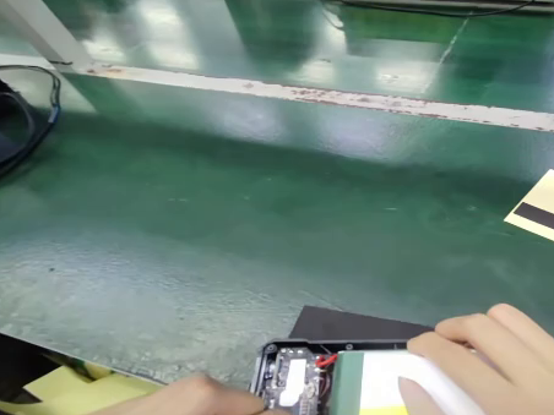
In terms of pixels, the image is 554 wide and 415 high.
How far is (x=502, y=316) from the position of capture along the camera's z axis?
0.168 metres

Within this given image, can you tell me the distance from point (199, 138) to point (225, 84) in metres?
0.140

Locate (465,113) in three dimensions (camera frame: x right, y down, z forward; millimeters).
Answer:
(219, -147, 408)

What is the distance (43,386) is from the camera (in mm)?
747

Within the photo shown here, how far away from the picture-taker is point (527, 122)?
14.99 inches

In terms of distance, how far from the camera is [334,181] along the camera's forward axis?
0.379 metres

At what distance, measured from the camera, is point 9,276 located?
15.63 inches

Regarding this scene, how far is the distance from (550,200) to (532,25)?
586mm

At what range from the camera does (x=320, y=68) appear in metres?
4.943

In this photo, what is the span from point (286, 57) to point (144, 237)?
1170mm

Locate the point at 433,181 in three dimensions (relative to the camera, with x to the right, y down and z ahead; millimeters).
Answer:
(152, -34, 346)

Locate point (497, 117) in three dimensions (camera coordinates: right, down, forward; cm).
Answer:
(25.5, -14.0, 39.6)

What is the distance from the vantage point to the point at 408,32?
76.2 cm

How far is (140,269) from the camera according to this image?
0.362 metres

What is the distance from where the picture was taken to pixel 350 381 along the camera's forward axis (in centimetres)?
20.2

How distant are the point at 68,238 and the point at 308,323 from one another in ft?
0.861
